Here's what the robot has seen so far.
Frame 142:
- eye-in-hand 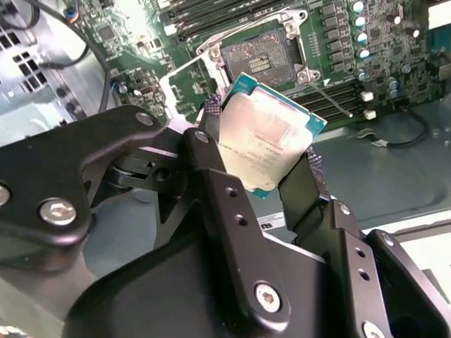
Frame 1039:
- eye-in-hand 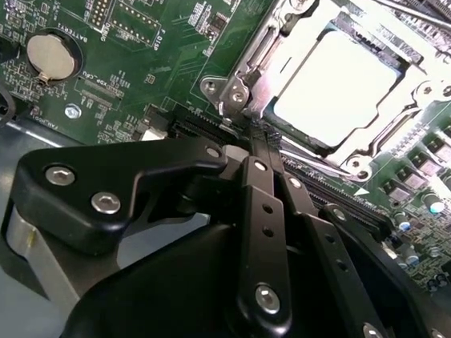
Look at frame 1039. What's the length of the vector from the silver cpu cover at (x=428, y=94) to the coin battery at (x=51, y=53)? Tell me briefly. Somewhere around 165 mm.
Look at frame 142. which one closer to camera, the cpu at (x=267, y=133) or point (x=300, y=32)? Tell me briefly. The cpu at (x=267, y=133), it seems.
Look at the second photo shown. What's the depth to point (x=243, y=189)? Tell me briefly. That's 99 mm.
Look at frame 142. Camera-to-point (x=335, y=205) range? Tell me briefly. I'd say 119 mm.
